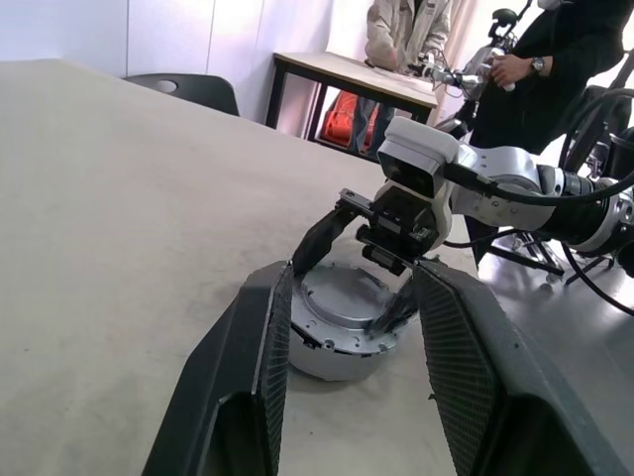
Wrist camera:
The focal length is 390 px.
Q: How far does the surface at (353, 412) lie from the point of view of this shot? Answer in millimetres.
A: approx. 222 mm
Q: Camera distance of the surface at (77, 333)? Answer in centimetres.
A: approx. 22.4 cm
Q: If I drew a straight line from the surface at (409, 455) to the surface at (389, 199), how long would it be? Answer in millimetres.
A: approx. 163 mm
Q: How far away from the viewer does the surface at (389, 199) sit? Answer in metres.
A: approx. 0.283 m
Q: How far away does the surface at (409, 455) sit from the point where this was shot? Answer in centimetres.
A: approx. 20.5 cm
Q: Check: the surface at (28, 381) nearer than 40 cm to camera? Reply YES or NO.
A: YES
